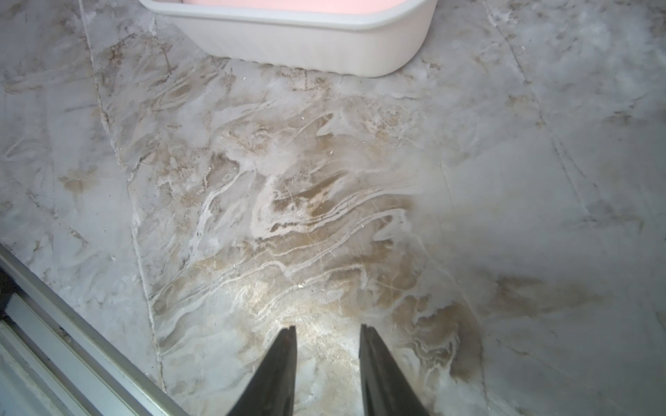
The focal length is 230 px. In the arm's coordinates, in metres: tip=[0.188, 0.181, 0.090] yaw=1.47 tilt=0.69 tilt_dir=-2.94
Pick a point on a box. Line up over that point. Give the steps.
Box: pixel (325, 46)
Spot straight below the gripper: (355, 302)
Error right in the picture ≈ -0.014 m
Error up in the picture ≈ 0.163 m
Picture right, in the arm's axes = (cos(yaw), sin(yaw)) = (cos(1.47), sin(1.47)) = (0.101, 0.995)
Picture up, in the arm's axes = (-sin(yaw), cos(yaw)) = (-0.995, 0.101)
Move = error right × picture right + error up × picture up = -0.014 × (0.101, 0.995) + 0.163 × (-0.995, 0.101) = (-0.164, 0.003) m
New position = tip + move = (0.188, 0.181) + (-0.164, 0.003) = (0.024, 0.184) m
Length of the move = √((-0.164)² + 0.003²) = 0.164 m
Lined up already (within 0.02 m)? 0.164 ≥ 0.02, so no
